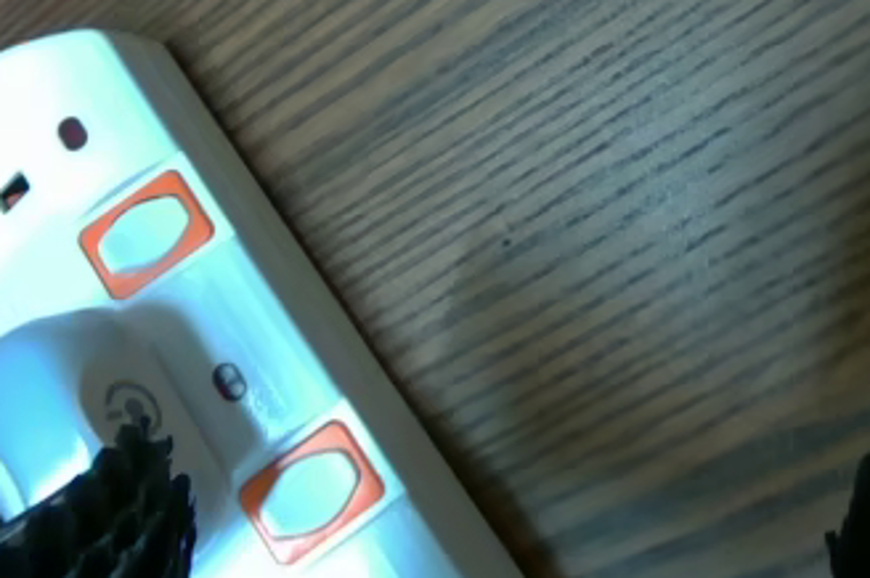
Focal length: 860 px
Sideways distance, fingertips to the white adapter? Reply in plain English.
It's 7.3 cm left.
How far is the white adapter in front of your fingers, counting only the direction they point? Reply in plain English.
Estimated 5.6 cm.
